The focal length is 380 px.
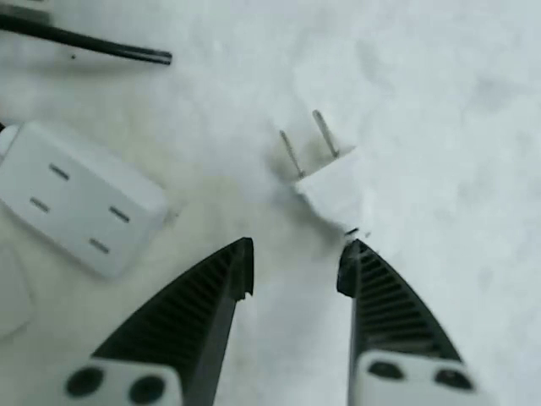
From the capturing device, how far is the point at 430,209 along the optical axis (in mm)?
135

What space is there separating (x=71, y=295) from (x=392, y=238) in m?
0.12

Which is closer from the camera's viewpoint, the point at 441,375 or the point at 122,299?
the point at 441,375

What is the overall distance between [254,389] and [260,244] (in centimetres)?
5.7

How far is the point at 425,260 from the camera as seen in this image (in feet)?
0.45

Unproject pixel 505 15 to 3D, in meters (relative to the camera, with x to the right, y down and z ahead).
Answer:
(0.080, -0.060, 0.127)

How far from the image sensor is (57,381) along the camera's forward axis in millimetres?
71

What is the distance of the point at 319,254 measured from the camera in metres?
0.14

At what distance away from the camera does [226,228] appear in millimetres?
142

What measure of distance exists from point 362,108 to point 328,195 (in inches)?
1.29

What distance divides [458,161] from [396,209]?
2.6cm

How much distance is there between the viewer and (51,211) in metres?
0.14

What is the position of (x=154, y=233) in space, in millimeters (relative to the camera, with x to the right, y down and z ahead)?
(-41, 13, 142)

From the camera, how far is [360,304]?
99mm

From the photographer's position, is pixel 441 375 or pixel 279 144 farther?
pixel 279 144

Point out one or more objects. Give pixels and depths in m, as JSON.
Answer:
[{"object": "white outlet block", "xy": [80, 199], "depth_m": 0.134}, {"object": "loose white two-prong plug", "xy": [331, 179], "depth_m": 0.130}]

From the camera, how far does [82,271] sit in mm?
148
